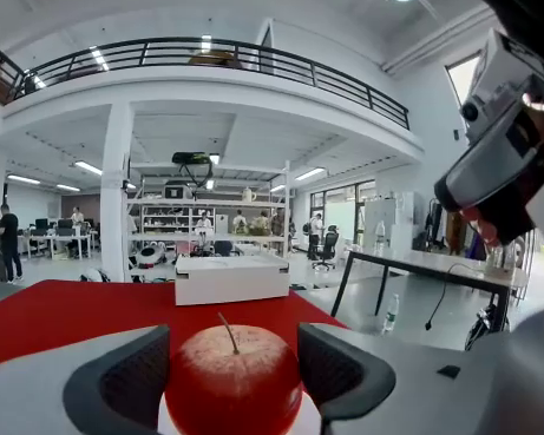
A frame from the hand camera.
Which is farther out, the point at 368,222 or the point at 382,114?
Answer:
the point at 368,222
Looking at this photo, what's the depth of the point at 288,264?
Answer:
0.39m
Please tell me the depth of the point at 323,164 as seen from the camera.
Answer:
5.05m
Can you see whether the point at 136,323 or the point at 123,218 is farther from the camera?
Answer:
the point at 123,218
